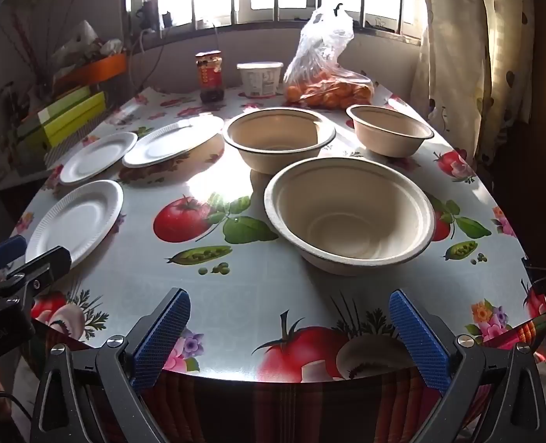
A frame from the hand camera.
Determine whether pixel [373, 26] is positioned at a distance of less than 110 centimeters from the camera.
yes
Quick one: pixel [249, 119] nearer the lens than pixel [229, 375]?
no
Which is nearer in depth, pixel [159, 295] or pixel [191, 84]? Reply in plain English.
Pixel [159, 295].
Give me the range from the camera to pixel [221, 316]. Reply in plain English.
It's 15.5 centimeters away.
